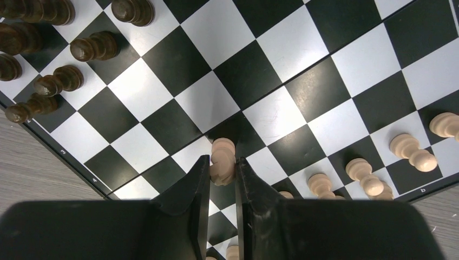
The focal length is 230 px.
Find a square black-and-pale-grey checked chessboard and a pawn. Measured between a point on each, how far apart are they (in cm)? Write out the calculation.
Square black-and-pale-grey checked chessboard: pixel (313, 78), depth ≈ 14.4 cm
Pawn: pixel (404, 146), depth ≈ 15.2 cm
Difference in the image plane ≈ 7.6 cm
Depth difference = 15.2 - 14.4 = 0.8 cm
Straight-line distance = √(difference in the image plane² + depth difference²) = √(7.6² + 0.8²) = 7.6 cm
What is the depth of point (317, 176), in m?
0.172
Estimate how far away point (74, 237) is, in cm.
3.0
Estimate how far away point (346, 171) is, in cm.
17.3
